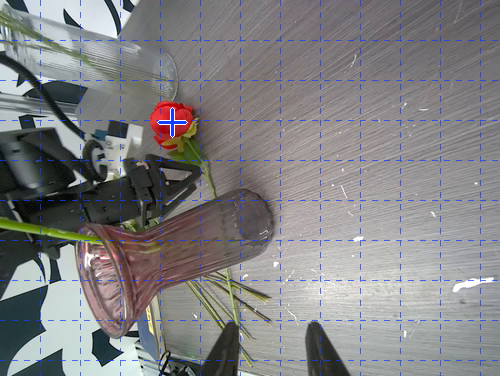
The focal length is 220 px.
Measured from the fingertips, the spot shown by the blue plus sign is 0.38 m away.
